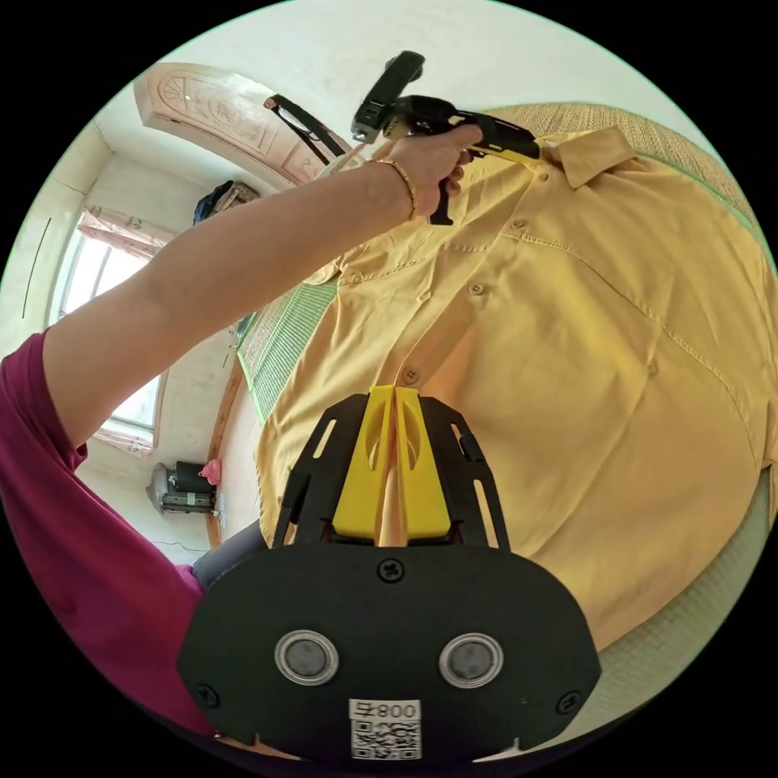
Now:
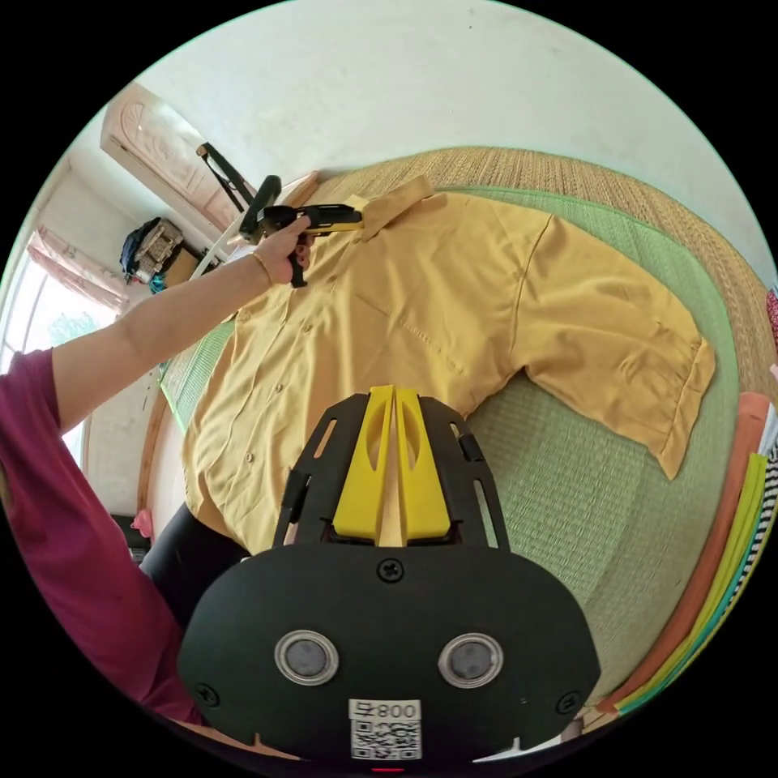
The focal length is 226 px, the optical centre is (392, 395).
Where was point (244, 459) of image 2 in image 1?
hidden
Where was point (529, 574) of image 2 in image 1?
on the gripper
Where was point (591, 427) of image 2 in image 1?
out of view
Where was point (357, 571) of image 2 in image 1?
on the gripper
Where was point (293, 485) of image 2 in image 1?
on the gripper
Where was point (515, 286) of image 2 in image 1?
out of view
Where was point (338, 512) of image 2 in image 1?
on the gripper
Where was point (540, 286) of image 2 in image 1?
out of view
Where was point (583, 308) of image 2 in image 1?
out of view
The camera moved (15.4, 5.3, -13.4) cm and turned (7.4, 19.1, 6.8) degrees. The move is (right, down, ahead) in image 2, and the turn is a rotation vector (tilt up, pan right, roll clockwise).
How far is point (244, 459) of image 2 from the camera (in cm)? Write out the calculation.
Same point in image 1: hidden, so can't triangulate
Depth: about 31.9 cm
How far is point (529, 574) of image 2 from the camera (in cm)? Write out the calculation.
Same point in image 1: it moves with the camera, so can't triangulate
Depth: about 4.0 cm
